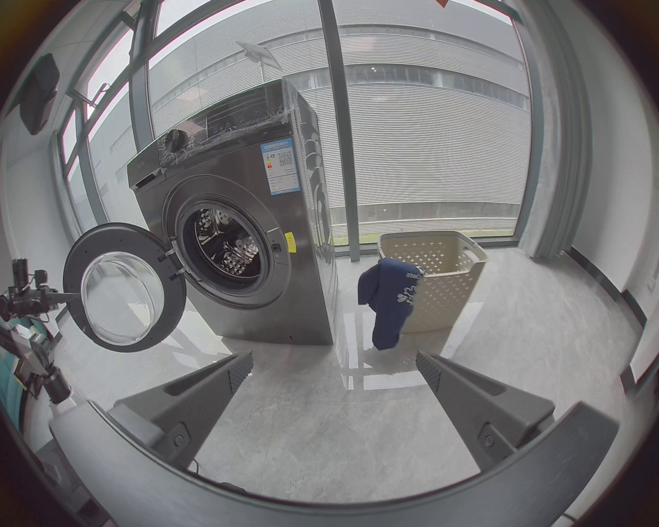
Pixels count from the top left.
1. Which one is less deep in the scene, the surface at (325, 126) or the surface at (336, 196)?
the surface at (325, 126)
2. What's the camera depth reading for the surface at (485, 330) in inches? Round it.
around 24 inches
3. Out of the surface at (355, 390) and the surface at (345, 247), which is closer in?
the surface at (355, 390)
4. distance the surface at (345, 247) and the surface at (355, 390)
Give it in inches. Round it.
around 36 inches
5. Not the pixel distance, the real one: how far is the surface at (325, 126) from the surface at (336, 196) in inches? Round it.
around 17 inches
